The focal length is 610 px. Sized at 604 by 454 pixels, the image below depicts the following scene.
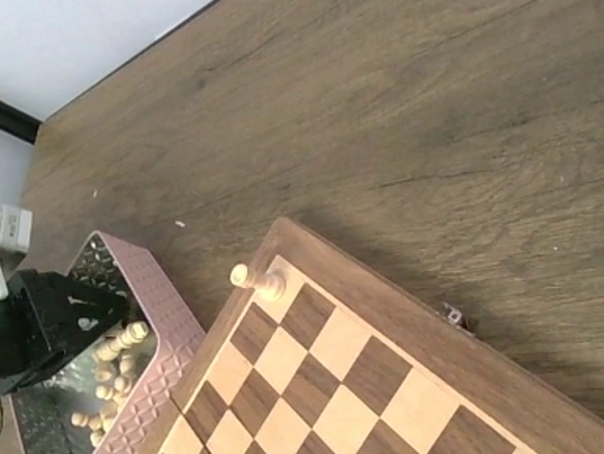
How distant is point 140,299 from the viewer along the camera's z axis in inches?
16.72

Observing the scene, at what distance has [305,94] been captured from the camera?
0.464m

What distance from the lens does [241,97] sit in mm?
522

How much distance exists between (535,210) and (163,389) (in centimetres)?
25.8

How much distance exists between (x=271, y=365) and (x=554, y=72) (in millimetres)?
219

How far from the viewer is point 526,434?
243 millimetres

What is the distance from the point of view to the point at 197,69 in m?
0.595

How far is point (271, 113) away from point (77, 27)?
1.198ft

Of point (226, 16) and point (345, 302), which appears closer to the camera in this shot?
point (345, 302)

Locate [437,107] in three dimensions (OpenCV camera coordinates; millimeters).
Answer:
(80, -70, 372)

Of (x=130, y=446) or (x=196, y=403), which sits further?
(x=130, y=446)

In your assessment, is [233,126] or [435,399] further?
[233,126]

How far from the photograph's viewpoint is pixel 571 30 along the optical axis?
0.330 meters

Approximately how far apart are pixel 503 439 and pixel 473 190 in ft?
0.450

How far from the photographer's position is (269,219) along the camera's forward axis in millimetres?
439

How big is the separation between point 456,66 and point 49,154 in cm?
59.4

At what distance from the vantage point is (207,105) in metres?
0.556

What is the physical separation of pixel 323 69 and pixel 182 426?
272 millimetres

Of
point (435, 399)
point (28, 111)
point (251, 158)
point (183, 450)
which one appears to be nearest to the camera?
point (435, 399)

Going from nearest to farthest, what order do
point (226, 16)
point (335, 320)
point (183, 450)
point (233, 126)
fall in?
point (335, 320)
point (183, 450)
point (233, 126)
point (226, 16)

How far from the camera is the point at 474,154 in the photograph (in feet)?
1.122

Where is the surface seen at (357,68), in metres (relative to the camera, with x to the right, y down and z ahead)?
(0.038, -0.109, 0.435)

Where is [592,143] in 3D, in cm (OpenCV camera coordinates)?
(13.7, -3.9, 29.9)
